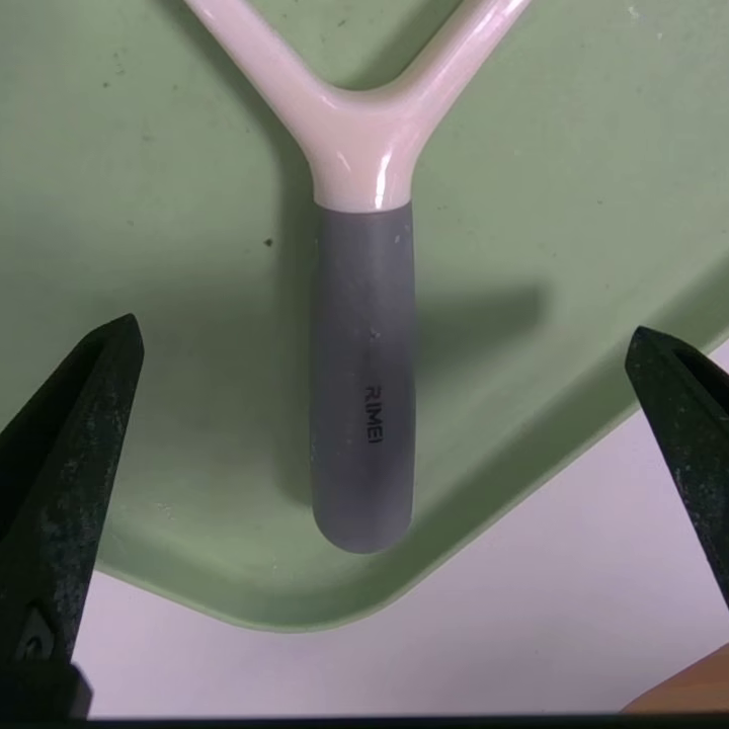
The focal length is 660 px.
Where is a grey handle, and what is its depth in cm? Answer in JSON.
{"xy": [363, 287], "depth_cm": 11.3}
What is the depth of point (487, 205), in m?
0.126
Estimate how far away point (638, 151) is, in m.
0.123
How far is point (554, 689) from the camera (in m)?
0.227
